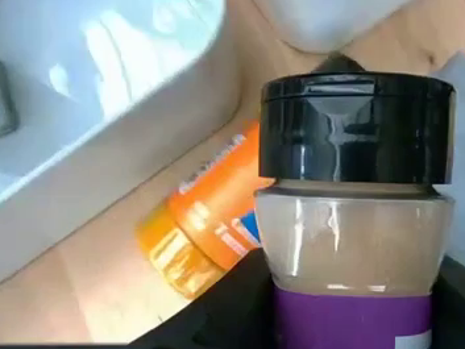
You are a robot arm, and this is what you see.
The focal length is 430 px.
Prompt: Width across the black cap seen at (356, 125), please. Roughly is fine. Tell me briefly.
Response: 2 cm wide.

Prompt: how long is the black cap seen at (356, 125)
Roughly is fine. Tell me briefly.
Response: around 4 cm

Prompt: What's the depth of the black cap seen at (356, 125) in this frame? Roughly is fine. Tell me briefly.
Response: I'd estimate 8 cm.

